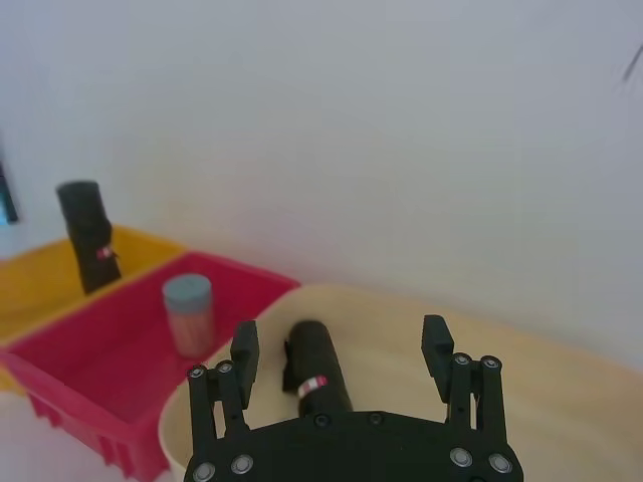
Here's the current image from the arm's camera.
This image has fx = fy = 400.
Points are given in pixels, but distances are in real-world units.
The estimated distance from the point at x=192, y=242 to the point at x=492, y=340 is 17.2 in.
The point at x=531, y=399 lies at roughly 13.6 in from the camera.
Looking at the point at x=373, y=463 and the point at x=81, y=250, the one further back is the point at x=81, y=250.
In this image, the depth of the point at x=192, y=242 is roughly 23.6 in.
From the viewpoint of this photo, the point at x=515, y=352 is 13.9 in away.
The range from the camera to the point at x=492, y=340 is 14.1 in.
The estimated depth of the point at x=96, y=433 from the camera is 10.5 in.
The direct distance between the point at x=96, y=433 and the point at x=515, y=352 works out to 13.4 in.
